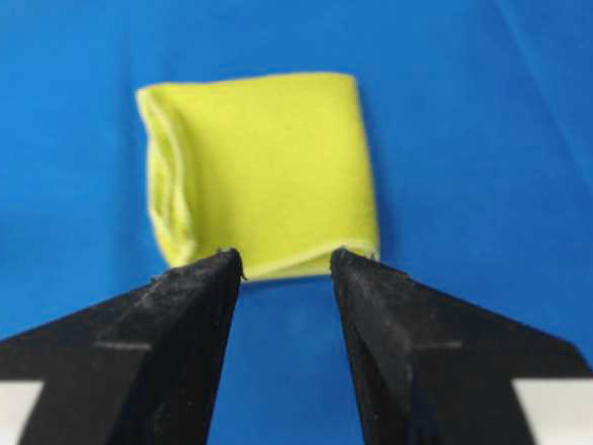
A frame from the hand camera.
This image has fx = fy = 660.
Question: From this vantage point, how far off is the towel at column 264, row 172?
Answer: 41.4 centimeters from the camera.

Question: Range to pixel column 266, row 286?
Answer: Roughly 38.3 centimeters from the viewpoint.

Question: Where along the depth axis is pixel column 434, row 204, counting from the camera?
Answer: Approximately 40.2 centimeters.

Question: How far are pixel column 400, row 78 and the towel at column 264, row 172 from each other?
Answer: roughly 12.8 centimeters

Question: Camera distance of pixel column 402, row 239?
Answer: The camera is 39.0 centimeters from pixel column 402, row 239.

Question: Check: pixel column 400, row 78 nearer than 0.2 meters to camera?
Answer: nope

